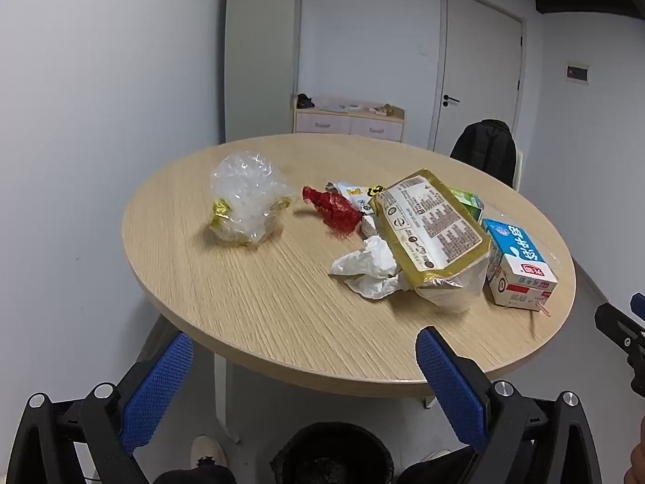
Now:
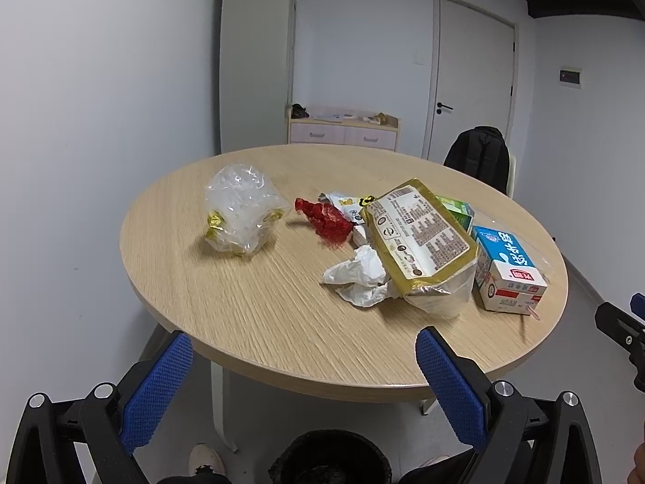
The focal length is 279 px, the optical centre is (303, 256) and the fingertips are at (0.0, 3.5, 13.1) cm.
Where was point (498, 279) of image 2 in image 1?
[509, 273]
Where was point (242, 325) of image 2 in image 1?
[248, 316]
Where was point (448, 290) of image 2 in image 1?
[460, 283]
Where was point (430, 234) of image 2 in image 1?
[441, 225]
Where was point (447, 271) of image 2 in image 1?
[460, 263]
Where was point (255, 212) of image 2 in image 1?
[262, 200]
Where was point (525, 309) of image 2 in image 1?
[535, 305]
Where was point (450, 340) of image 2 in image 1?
[460, 336]
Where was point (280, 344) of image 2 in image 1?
[288, 337]
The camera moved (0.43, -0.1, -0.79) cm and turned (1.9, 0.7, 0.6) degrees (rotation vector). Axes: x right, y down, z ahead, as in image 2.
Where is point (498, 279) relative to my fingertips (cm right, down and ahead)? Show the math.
Same point in image 1: (509, 273)
Lens distortion: too large to triangulate
Depth by eye ≈ 21.4 cm
Right of the camera ≈ 18.3 cm
Down from the camera ≈ 2.1 cm
Offset = (right, down, depth) - fingertips = (18.3, 2.1, 21.4) - (0.0, 3.5, 13.1) = (18.3, -1.4, 8.3) cm
Between the fingers? no
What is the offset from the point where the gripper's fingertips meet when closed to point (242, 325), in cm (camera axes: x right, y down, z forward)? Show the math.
Same point in image 1: (248, 316)
Lens distortion: small
With the camera's turn undone = (248, 316) rotated by (-1.9, -0.7, -0.6) degrees = (245, 327)
Disparity in x = 245 - 242 = 3 px, too small to triangulate
Depth by eye ≈ 21.7 cm
Right of the camera ≈ -4.9 cm
Down from the camera ≈ 5.6 cm
Offset = (right, down, depth) - fingertips = (-4.9, 5.6, 21.7) - (0.0, 3.5, 13.1) = (-4.9, 2.1, 8.6) cm
Between the fingers? no
